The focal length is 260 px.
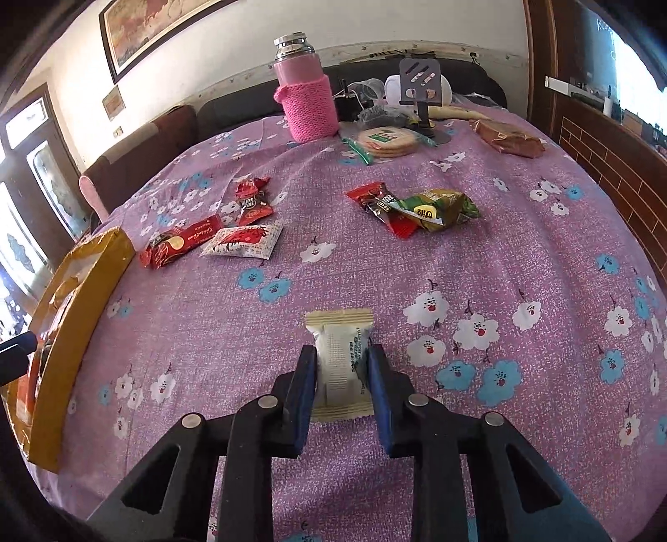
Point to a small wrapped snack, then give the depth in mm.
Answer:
(340, 367), 111 mm

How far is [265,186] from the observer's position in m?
0.273

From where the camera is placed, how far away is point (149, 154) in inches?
42.29

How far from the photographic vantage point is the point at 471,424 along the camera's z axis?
2.57 inches

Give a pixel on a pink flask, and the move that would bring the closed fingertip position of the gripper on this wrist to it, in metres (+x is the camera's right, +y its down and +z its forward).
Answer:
(307, 96), offset (-0.049, -0.309, 0.162)

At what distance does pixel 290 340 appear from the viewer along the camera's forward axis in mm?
145

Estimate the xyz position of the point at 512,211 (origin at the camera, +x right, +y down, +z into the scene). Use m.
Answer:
(0.140, -0.062, 0.169)

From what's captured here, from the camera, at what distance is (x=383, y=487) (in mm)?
86

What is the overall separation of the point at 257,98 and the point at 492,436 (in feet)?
5.521

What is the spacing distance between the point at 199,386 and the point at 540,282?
22.3 centimetres

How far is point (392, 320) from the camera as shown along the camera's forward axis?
0.463ft

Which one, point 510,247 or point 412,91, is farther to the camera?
point 412,91

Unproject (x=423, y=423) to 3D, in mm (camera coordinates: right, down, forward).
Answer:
(25, 41, 66)

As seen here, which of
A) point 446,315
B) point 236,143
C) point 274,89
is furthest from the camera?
point 274,89

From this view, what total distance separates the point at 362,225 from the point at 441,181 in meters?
0.093

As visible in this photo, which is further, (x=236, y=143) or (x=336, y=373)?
(x=236, y=143)

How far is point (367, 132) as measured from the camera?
300 millimetres

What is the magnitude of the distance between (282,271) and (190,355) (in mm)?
90

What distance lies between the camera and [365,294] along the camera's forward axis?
0.156 metres

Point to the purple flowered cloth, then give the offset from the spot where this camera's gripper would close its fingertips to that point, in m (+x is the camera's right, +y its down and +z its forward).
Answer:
(417,259), offset (0.050, -0.055, 0.037)
